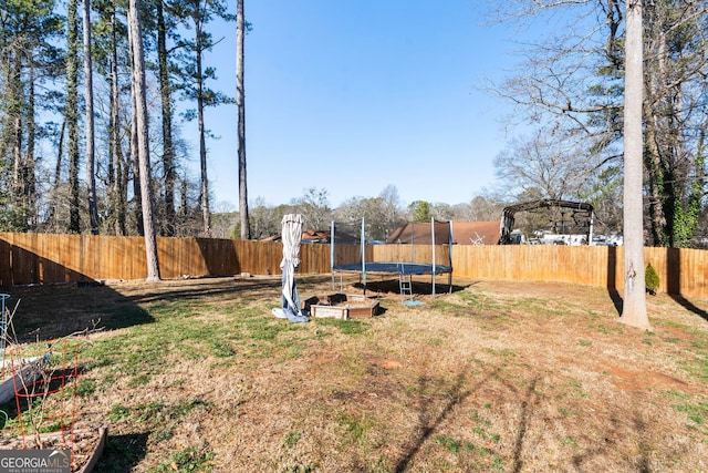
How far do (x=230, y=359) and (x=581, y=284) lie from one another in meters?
12.5

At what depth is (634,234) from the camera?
5.90 meters

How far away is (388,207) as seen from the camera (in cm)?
3778

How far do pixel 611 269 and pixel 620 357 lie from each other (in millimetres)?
8489

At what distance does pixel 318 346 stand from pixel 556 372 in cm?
293

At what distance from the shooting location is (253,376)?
134 inches

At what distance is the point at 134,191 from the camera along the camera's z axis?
14.4 metres

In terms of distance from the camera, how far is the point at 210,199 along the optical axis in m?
19.4

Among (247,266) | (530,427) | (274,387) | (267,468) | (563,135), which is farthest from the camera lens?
(247,266)

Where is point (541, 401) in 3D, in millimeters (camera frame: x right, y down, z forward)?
(1775, 1561, 3082)

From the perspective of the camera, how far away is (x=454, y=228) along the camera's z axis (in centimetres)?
2173

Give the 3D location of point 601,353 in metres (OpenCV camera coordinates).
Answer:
(3.45, 1.64, 4.54)

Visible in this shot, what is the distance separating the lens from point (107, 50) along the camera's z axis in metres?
14.5

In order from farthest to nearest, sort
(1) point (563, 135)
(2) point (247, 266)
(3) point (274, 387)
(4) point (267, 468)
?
(2) point (247, 266) > (1) point (563, 135) > (3) point (274, 387) > (4) point (267, 468)

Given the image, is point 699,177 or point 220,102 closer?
point 699,177

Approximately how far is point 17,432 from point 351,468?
2.28 meters

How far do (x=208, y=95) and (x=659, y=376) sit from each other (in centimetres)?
1816

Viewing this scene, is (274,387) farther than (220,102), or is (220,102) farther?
(220,102)

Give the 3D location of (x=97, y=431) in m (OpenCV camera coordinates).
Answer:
(-1.70, 1.29, 2.16)

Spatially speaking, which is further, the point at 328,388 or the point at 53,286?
the point at 53,286

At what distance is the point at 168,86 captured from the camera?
1488 cm

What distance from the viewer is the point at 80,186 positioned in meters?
14.0

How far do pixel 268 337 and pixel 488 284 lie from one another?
9481 millimetres
